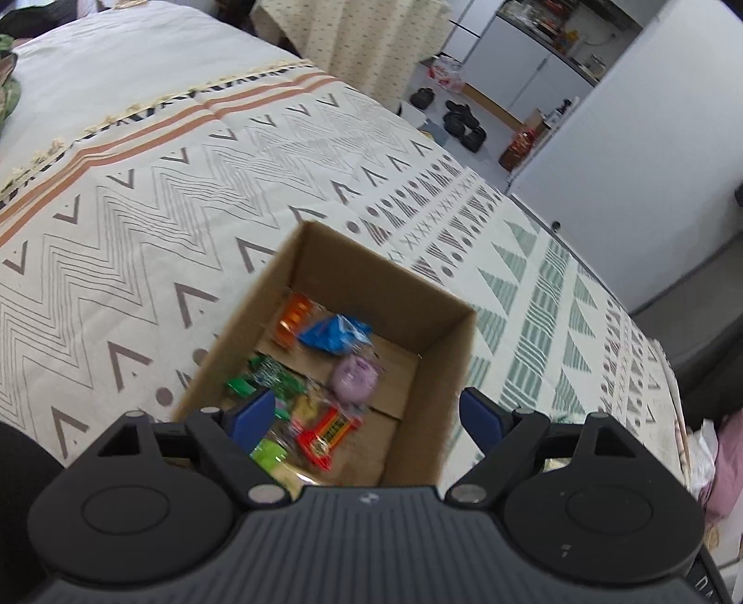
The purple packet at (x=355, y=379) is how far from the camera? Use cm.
26 cm.
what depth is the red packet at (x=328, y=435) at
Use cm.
24 cm.
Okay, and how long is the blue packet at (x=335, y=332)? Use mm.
54 mm.
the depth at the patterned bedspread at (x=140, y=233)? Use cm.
28 cm.
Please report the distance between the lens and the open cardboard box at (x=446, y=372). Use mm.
254 mm.
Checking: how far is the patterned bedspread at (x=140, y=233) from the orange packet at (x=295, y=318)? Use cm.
19 cm.
